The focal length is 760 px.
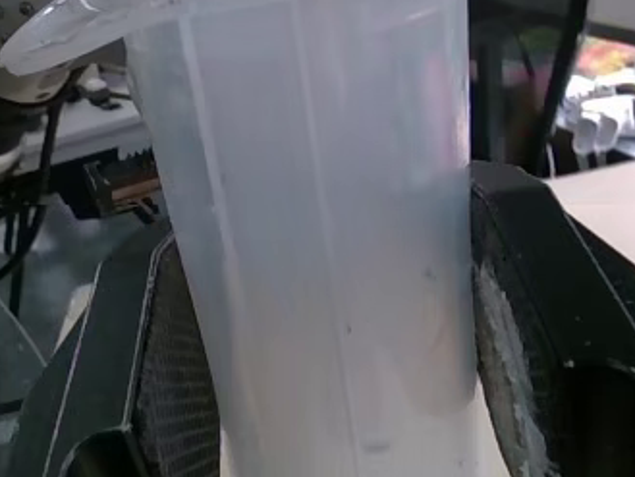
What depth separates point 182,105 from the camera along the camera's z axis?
7.2 centimetres

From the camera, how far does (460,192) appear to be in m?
0.083

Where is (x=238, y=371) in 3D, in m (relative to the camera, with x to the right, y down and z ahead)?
(-0.009, 0.015, 0.087)

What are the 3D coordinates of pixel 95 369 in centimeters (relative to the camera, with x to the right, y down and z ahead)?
(-2.0, 1.2, 6.8)

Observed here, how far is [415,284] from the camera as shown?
0.083 meters

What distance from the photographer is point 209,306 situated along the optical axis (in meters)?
0.083

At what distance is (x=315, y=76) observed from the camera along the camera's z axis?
70 millimetres

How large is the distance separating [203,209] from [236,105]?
1.2 cm

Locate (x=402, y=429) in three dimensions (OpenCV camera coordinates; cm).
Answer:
(1.0, 2.2, 9.1)

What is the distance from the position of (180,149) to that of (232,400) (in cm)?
3.2

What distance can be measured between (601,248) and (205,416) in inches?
1.82

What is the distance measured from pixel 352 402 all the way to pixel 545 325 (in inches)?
1.13

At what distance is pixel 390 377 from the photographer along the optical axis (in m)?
0.087

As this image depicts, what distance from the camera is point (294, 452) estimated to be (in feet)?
0.299

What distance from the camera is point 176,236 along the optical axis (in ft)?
0.267

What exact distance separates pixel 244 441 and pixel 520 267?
41 mm

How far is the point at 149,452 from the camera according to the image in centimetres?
6.4
